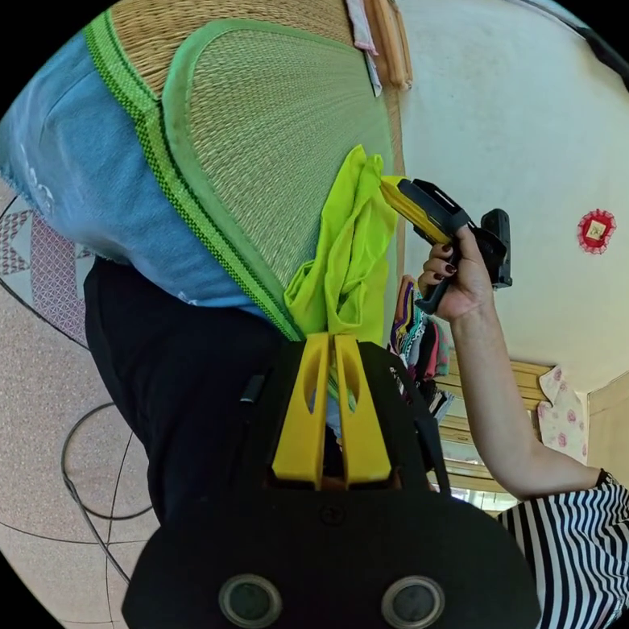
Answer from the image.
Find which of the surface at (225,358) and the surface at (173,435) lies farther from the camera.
the surface at (225,358)
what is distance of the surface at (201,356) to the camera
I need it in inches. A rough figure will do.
about 8 inches
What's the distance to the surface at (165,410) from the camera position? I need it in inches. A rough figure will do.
about 7 inches
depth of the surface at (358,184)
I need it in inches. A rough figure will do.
about 16 inches
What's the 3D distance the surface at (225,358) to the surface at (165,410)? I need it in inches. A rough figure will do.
about 3 inches
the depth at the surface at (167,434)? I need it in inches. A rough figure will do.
about 6 inches
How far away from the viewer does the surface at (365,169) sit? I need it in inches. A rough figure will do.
about 17 inches
